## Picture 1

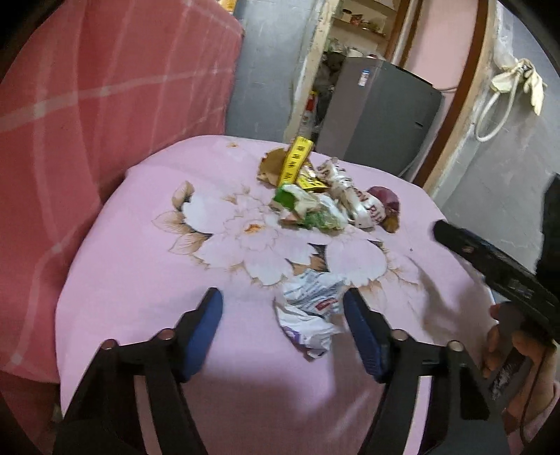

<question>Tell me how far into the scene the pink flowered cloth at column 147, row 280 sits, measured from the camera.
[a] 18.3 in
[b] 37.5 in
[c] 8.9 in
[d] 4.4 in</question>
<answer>[d] 4.4 in</answer>
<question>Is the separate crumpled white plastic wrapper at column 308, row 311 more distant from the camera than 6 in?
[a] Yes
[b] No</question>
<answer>[b] No</answer>
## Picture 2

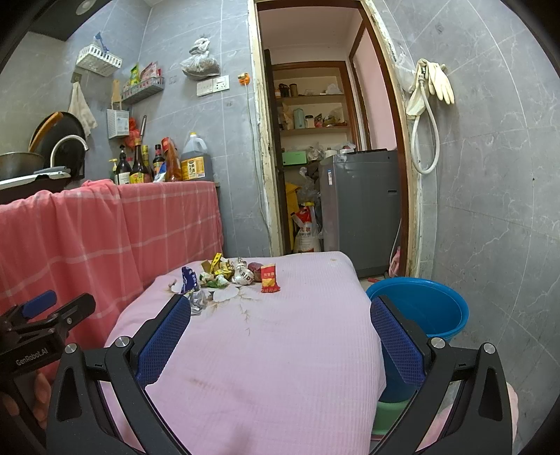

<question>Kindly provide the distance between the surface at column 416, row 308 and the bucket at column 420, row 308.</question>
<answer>0.5 in</answer>
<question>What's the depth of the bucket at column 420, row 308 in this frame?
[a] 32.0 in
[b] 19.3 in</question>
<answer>[b] 19.3 in</answer>
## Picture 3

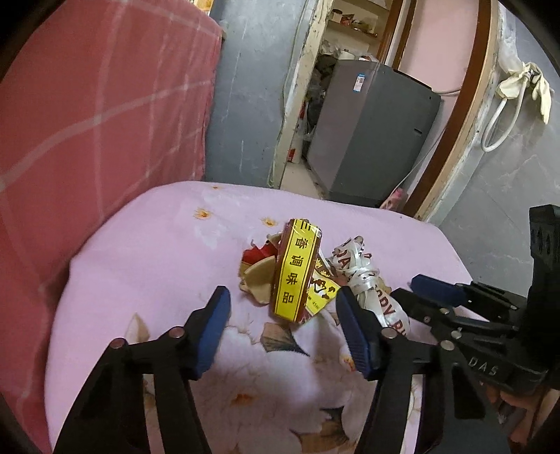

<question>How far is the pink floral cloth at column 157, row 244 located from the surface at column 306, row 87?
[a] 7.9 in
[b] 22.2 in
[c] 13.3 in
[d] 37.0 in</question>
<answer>[b] 22.2 in</answer>
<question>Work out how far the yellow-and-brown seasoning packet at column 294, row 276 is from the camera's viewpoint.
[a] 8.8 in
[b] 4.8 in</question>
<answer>[b] 4.8 in</answer>
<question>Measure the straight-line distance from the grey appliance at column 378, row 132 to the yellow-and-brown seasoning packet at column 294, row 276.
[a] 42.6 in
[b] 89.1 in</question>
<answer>[a] 42.6 in</answer>
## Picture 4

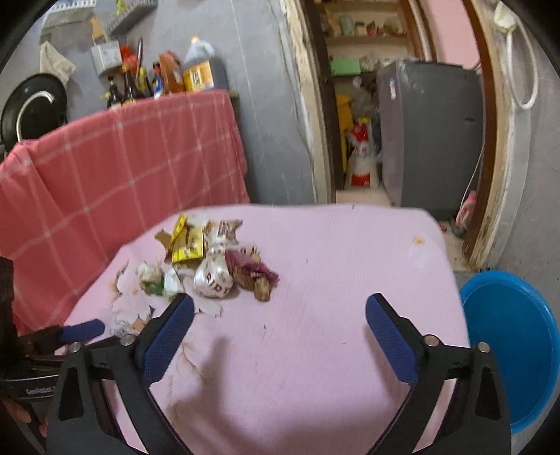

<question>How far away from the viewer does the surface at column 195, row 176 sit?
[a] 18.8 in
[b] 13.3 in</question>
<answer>[a] 18.8 in</answer>
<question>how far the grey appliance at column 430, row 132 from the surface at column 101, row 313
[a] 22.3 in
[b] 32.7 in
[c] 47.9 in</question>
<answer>[c] 47.9 in</answer>
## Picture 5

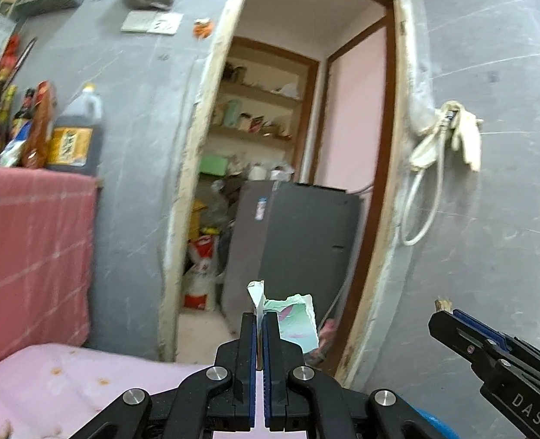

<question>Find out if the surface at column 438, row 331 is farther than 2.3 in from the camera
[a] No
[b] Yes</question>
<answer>[b] Yes</answer>
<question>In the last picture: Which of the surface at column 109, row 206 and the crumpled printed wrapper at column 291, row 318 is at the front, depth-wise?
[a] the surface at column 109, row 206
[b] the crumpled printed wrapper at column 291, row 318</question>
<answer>[b] the crumpled printed wrapper at column 291, row 318</answer>
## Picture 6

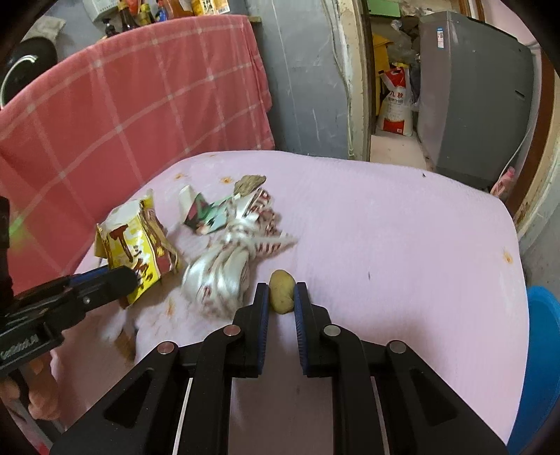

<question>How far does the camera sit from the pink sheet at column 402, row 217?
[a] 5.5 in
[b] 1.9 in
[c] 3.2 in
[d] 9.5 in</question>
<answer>[a] 5.5 in</answer>
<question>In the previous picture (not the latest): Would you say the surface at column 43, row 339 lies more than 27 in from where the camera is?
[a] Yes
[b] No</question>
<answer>[b] No</answer>
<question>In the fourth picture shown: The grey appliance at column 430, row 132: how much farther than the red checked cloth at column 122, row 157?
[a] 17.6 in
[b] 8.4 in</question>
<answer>[a] 17.6 in</answer>
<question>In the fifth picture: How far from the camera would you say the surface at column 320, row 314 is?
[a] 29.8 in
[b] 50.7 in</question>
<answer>[b] 50.7 in</answer>
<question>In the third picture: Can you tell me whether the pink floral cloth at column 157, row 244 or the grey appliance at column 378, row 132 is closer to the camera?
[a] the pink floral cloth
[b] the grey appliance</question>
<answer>[a] the pink floral cloth</answer>
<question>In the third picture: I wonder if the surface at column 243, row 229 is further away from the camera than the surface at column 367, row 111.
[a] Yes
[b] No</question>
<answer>[b] No</answer>
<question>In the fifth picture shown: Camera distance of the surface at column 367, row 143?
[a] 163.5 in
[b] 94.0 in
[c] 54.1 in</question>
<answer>[c] 54.1 in</answer>
